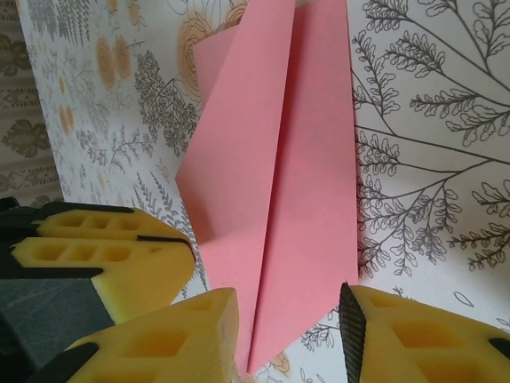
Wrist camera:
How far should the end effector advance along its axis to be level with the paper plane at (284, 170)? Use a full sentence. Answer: Only counting the approach direction, the paper plane at (284, 170) is forward of the fingertip plane by 5.8 cm.
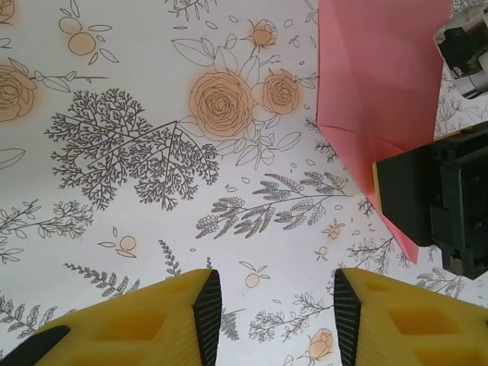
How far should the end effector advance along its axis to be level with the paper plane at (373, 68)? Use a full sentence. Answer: Only counting the approach direction, the paper plane at (373, 68) is forward of the fingertip plane by 19.0 cm.
